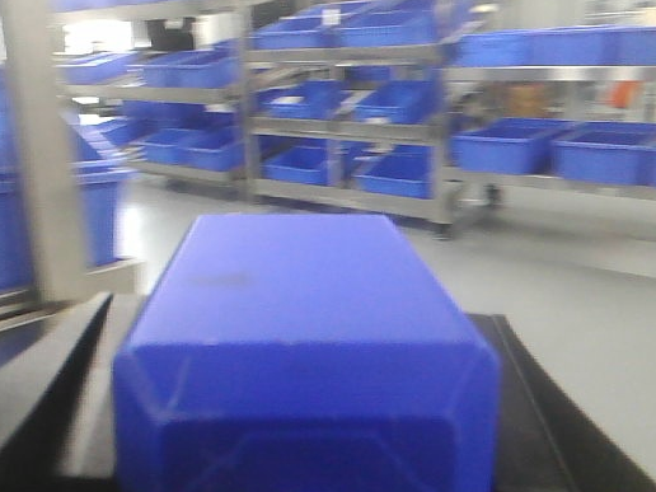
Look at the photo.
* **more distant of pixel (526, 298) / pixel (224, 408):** pixel (526, 298)
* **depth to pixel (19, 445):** 7.1 cm
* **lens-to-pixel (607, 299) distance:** 276.3 cm
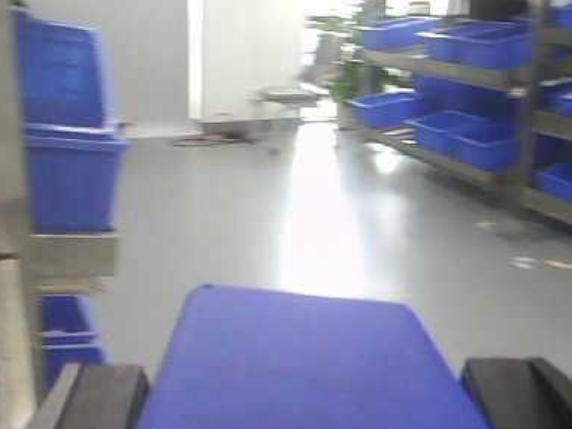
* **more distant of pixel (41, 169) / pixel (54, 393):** pixel (41, 169)
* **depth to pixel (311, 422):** 8.5 cm
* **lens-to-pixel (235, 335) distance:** 10.5 cm
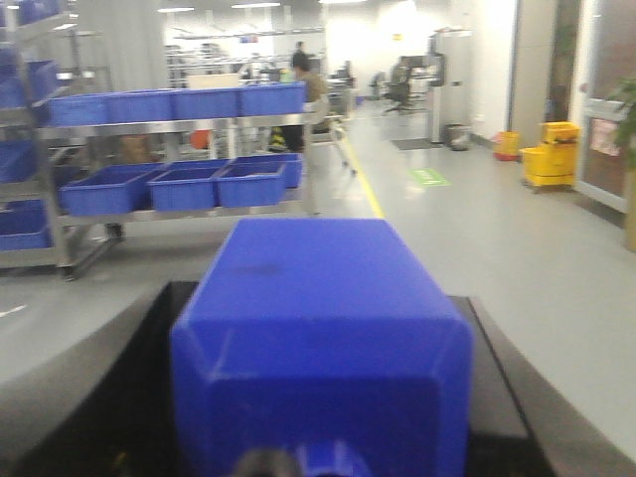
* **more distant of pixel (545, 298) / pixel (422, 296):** pixel (545, 298)
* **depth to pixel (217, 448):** 7.0 cm
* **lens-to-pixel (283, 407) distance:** 6.8 cm
